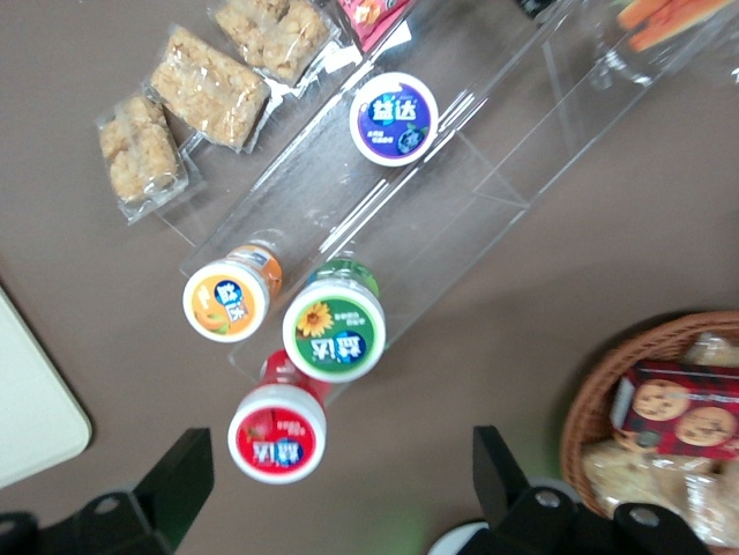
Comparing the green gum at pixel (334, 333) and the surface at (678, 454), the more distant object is the surface at (678, 454).
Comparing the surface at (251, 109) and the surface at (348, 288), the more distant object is the surface at (251, 109).
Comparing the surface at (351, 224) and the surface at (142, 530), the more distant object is the surface at (351, 224).
